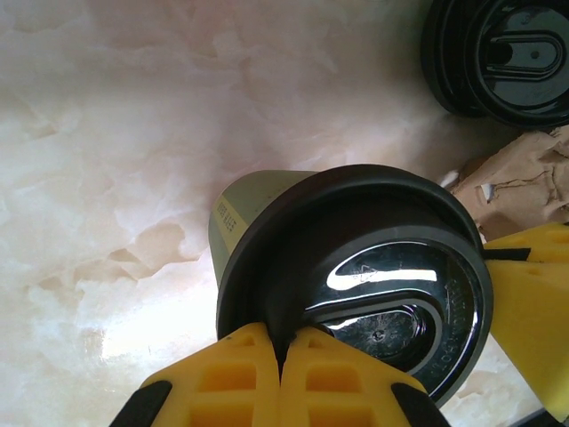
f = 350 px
the spot at pixel (467, 399) depth from viewpoint = 31.6 cm.
viewer distance to the spot at pixel (346, 145) = 21.6 cm.
the spot at pixel (115, 335) range from camera = 19.5 cm.
farther one between the spot at pixel (394, 353) and the spot at pixel (504, 56) = The spot at pixel (504, 56).
the spot at pixel (60, 288)-the spot at pixel (322, 342) closer to camera = The spot at pixel (322, 342).
